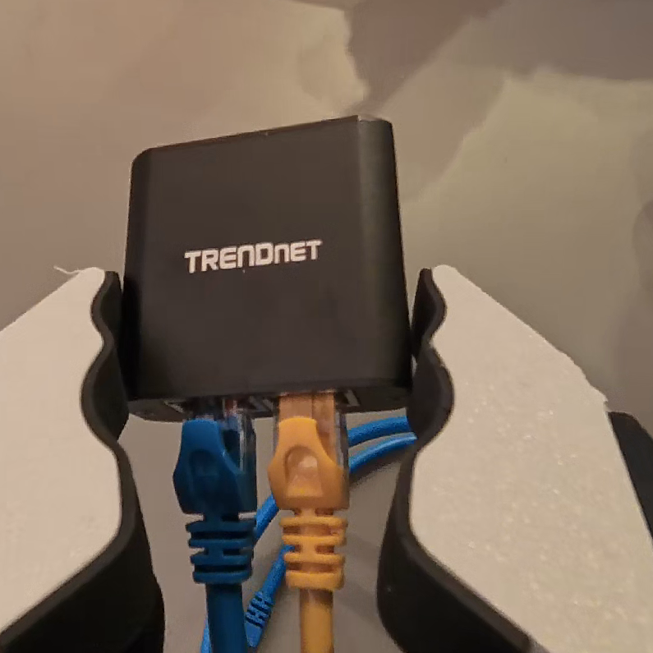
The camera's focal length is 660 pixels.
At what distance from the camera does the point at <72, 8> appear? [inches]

13.5 inches.

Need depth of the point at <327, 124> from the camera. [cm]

12.4 centimetres.

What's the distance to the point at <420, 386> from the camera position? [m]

0.102 metres.

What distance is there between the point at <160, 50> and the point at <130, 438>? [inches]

8.0 inches.

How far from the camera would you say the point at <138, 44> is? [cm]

33.9 centimetres.

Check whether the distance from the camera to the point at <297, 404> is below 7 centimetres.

No.

